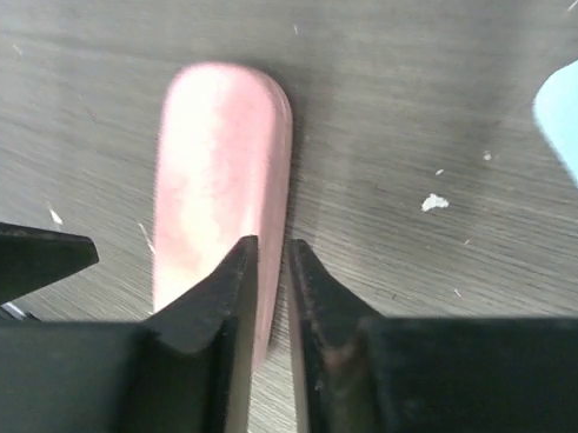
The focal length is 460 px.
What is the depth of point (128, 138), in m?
0.283
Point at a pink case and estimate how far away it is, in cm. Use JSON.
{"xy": [226, 132], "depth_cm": 20.4}
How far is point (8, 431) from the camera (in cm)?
2.9
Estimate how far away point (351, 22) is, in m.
0.192
